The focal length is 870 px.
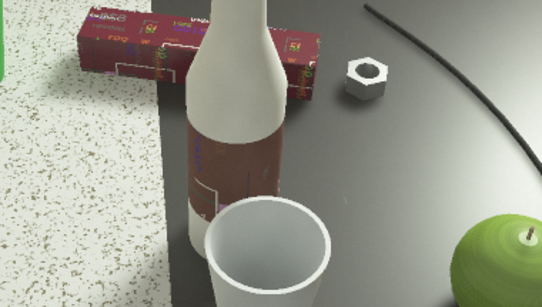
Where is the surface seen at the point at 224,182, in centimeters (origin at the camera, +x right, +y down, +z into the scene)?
(-2.8, 1.8, 53.4)

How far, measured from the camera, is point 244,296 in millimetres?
480

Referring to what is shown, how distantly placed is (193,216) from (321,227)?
0.106m

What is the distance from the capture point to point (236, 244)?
0.536 metres

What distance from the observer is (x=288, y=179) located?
0.652 m

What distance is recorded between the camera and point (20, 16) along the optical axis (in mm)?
777

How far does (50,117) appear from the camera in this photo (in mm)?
684

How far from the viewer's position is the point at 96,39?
0.700m

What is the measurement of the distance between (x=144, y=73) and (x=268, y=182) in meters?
0.216

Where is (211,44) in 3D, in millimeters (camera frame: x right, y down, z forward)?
(-33, -60, 484)

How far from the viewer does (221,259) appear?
0.528m

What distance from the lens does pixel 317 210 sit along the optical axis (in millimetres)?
631
